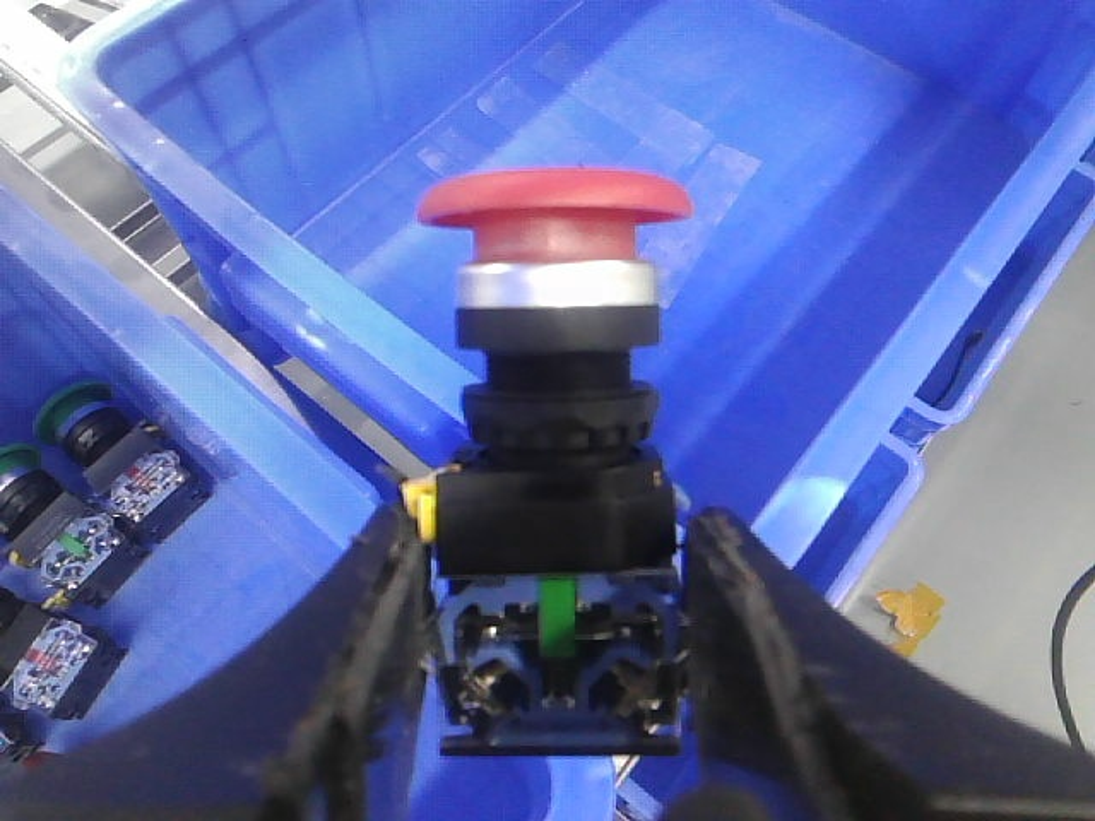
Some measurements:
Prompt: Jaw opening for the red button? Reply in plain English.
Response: The true width of the red button is 1.2 cm.

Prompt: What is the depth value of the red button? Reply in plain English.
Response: The distance from the camera to the red button is 10.4 cm.

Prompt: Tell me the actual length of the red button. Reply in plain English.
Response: Lengthwise, the red button comes in at around 3.7 cm.

